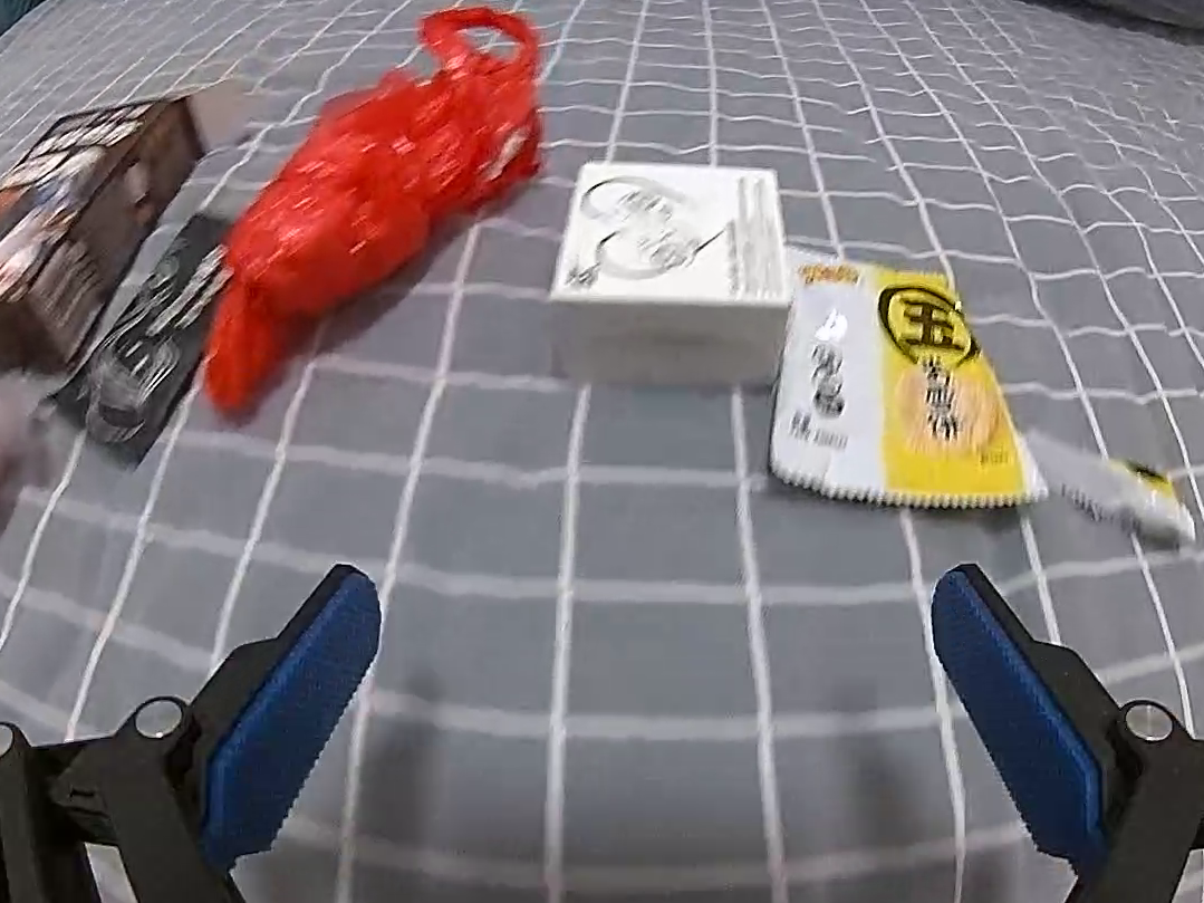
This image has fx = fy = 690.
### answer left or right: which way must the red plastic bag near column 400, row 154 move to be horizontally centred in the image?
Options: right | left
right

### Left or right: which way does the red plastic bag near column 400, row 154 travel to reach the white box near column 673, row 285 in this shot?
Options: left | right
right

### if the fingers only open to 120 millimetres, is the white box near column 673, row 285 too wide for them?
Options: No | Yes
No

